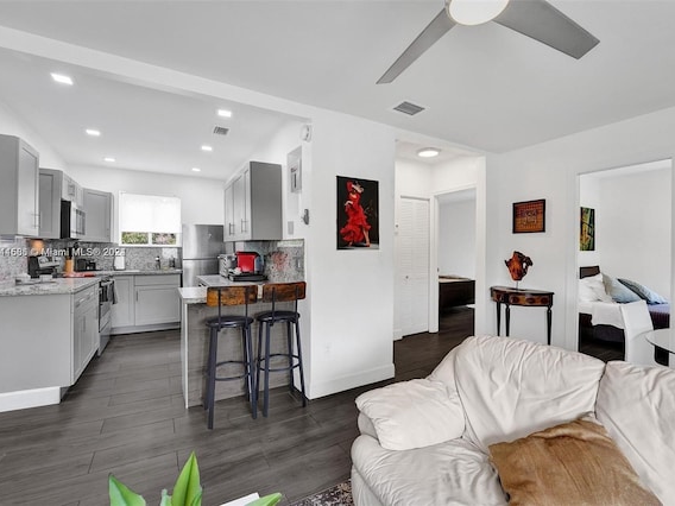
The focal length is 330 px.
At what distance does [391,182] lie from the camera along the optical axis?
3541mm

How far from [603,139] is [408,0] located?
2861 millimetres

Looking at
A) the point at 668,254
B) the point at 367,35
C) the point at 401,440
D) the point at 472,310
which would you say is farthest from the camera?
the point at 472,310

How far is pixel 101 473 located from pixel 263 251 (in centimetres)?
297

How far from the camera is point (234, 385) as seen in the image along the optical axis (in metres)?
3.13

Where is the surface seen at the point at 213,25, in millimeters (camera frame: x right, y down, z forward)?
(-728, -1342, 2016)

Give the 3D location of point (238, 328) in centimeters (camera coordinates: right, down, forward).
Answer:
(-91, 70, 315)

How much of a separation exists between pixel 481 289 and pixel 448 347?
92cm

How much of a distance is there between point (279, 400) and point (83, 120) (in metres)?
3.60

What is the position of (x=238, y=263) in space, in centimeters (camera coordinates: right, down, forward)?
(-134, 14, 465)

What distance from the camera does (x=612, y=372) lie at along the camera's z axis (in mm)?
1364

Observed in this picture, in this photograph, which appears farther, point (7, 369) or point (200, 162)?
point (200, 162)

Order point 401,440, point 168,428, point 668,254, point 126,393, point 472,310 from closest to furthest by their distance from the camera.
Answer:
point 401,440 < point 168,428 < point 126,393 < point 668,254 < point 472,310

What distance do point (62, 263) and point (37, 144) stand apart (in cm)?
163

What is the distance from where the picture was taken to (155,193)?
622cm

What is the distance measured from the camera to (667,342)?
6.83ft

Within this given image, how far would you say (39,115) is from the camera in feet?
12.0

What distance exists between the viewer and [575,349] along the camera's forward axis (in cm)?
360

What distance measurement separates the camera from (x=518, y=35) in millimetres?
1932

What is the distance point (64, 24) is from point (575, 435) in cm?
334

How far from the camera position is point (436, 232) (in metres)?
5.31

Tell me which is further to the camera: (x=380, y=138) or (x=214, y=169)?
(x=214, y=169)

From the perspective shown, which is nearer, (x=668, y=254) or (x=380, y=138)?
(x=380, y=138)
